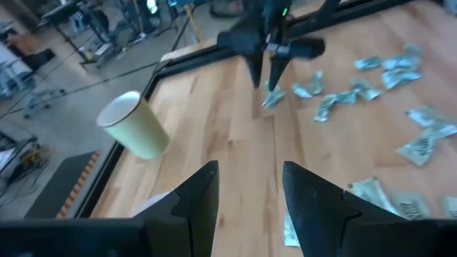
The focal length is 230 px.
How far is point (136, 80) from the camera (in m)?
3.051
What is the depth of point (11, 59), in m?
3.494
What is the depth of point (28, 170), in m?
2.463
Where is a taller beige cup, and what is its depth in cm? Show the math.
Location: (127, 118)
Endpoints: (110, 102), (166, 146)
Size in the image = sqrt((166 - 110)^2 + (146 - 102)^2) = 71 px
Actual size ≈ 13.7 cm
Depth = focal length * actual size / size in the image = 230 * 13.7 / 71 = 44.4 cm
